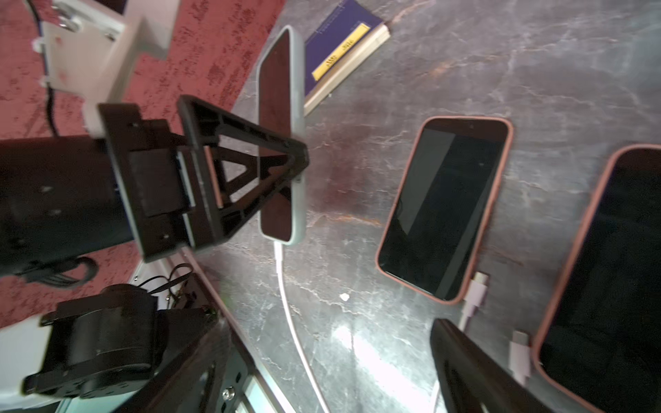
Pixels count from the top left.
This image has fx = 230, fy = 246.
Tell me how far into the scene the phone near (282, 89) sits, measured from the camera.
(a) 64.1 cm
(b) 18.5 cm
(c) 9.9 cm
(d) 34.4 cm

b

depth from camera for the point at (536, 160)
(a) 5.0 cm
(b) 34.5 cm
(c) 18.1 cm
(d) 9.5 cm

c

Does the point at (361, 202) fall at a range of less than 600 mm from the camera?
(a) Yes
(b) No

a

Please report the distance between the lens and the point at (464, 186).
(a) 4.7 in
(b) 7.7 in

b

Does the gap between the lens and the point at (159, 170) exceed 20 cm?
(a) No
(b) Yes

a

